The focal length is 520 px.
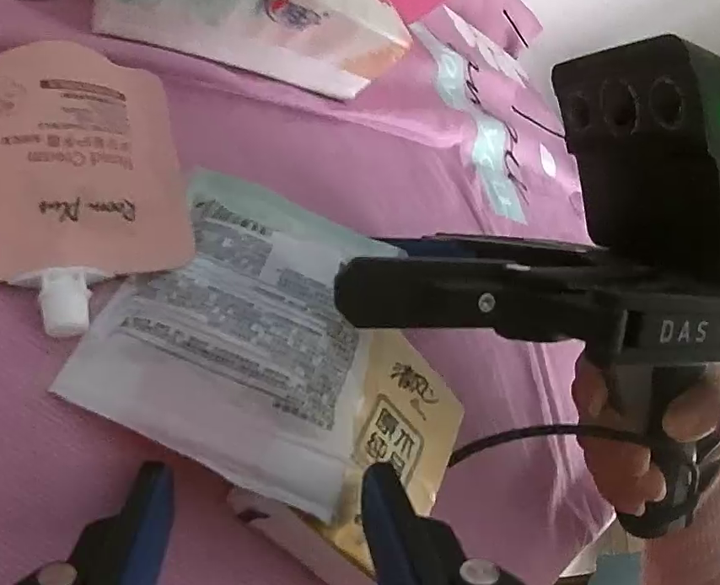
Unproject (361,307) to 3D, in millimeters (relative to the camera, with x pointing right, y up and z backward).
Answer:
(0, -4, -138)

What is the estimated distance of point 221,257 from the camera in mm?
143

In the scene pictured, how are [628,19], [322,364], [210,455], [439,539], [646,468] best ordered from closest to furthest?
[439,539], [210,455], [322,364], [646,468], [628,19]

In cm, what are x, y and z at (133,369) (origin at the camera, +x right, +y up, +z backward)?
(-5.5, -1.8, -11.7)

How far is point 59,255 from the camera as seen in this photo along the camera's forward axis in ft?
0.37

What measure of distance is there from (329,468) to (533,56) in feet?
2.39

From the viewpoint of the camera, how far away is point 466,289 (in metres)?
0.14

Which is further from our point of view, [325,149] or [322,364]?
[325,149]

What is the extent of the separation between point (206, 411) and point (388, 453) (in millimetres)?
52

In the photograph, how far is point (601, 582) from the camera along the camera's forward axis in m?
1.07

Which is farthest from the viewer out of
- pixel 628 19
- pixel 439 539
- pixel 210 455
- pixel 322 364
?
pixel 628 19

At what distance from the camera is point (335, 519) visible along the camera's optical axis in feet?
0.39

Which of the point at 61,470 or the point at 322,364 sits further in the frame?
the point at 322,364

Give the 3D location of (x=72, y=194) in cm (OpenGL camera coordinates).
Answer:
(-7.3, 2.7, -11.8)

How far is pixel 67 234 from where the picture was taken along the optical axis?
11.6cm

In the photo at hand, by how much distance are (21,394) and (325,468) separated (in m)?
0.08

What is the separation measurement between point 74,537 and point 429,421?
106mm

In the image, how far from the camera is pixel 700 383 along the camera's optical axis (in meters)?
0.16

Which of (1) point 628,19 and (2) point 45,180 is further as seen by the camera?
(1) point 628,19

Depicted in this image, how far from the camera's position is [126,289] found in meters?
0.13

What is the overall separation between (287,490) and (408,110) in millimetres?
222

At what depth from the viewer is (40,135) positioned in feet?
0.37

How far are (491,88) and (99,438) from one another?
42.3cm
